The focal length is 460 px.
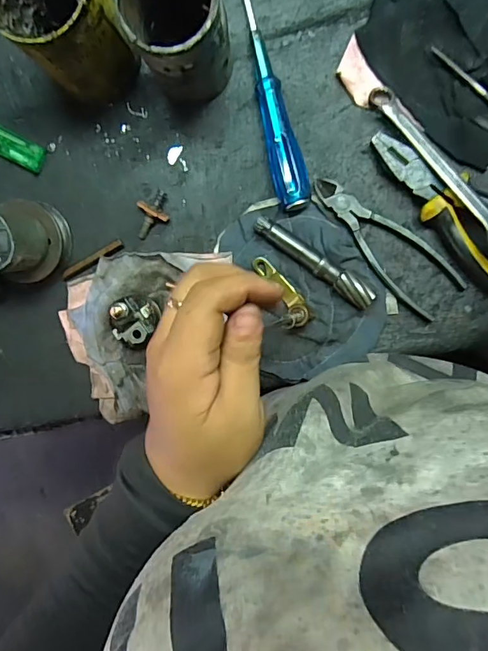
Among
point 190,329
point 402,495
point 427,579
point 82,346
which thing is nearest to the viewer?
point 427,579

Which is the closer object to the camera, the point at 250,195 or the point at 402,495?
the point at 402,495

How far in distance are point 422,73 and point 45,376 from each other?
1.404ft

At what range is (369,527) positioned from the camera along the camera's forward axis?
0.538ft

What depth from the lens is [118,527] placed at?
0.24m

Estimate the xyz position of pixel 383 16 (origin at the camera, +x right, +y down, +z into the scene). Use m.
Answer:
(0.111, -0.246, 0.373)

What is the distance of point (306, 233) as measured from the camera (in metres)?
0.40

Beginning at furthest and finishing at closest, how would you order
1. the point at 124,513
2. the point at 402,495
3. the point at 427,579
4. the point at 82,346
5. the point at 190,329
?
the point at 82,346 > the point at 124,513 > the point at 190,329 > the point at 402,495 > the point at 427,579

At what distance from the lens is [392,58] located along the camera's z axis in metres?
0.38

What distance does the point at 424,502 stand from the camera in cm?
17.3

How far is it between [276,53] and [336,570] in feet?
1.29

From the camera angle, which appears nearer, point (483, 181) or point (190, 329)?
point (190, 329)

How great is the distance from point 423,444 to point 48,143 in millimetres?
392

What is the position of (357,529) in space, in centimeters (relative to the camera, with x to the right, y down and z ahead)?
(4.0, 7.2, 16.3)

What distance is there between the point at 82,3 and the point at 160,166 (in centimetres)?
13.8

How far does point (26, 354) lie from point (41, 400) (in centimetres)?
4.7

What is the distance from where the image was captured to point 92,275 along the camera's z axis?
1.406 ft

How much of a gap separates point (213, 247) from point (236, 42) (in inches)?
6.75

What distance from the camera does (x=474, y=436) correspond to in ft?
0.72

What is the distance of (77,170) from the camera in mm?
419

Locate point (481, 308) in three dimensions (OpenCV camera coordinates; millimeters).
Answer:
(201, -14, 395)

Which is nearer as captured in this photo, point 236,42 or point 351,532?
point 351,532

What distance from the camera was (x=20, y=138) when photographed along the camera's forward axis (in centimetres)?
41.2
